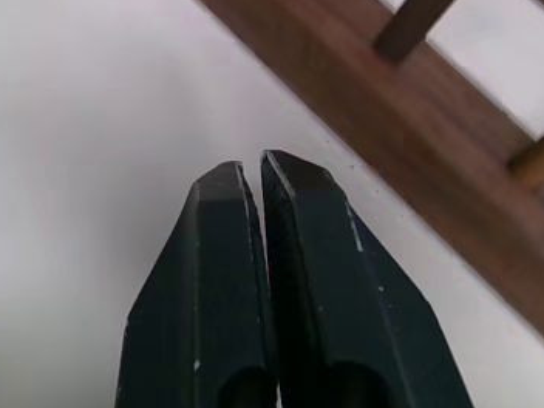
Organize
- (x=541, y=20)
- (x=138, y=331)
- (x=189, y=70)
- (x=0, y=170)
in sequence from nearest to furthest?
(x=138, y=331), (x=0, y=170), (x=189, y=70), (x=541, y=20)

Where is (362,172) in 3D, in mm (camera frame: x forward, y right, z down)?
(143, 20, -8)

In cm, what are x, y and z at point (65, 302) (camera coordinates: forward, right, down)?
(10.9, -3.7, 1.8)

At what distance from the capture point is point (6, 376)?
0.329 feet

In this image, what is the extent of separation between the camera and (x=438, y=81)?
0.439 ft

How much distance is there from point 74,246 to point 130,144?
0.084ft

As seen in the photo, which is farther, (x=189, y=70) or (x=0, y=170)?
(x=189, y=70)

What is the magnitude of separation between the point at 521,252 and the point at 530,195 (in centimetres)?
1.2

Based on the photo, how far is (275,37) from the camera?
0.140 m

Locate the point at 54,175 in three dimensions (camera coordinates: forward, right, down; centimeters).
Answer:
(11.8, -4.3, -0.6)

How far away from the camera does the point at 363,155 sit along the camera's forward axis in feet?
0.464

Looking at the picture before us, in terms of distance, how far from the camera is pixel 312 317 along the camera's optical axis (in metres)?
0.065

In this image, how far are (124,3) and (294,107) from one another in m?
0.049

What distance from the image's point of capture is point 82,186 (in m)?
0.119

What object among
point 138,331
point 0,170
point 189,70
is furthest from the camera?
point 189,70

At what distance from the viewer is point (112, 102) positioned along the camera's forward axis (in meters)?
0.130

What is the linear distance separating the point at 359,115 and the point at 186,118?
0.125ft

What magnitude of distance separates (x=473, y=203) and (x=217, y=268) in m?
0.079

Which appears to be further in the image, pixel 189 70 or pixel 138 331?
pixel 189 70

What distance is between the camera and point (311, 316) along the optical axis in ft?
0.215

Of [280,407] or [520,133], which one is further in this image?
[520,133]

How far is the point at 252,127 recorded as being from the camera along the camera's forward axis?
0.455 feet
